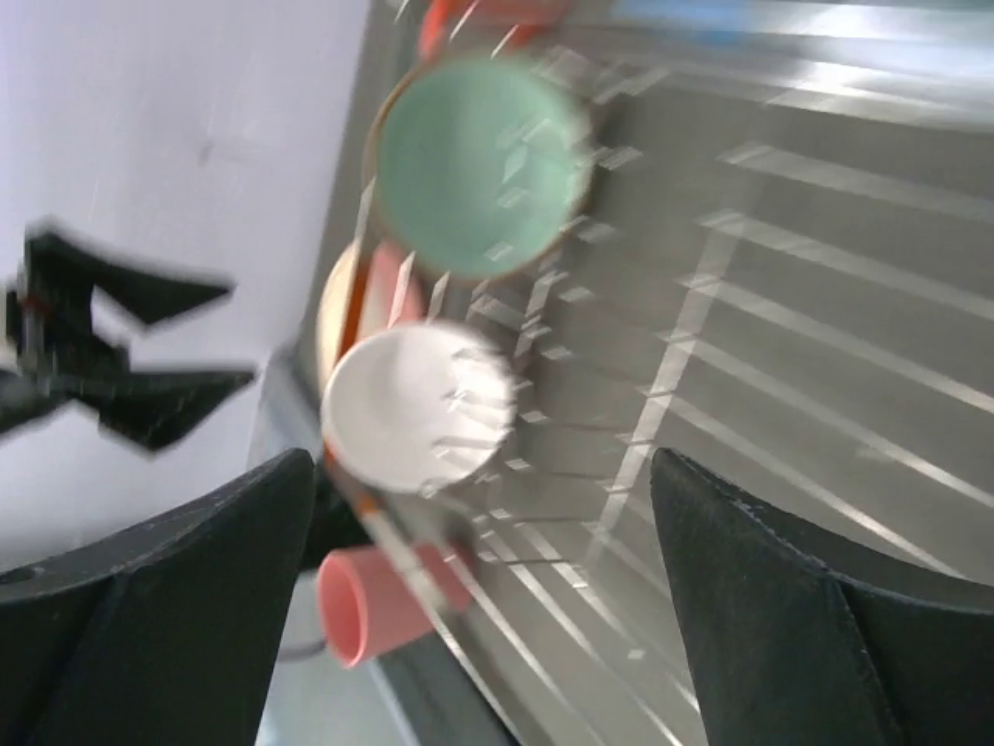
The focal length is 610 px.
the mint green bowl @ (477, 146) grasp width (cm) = 12
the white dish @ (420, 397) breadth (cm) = 12
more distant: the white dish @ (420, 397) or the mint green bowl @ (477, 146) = white dish
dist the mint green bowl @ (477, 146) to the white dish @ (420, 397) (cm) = 16
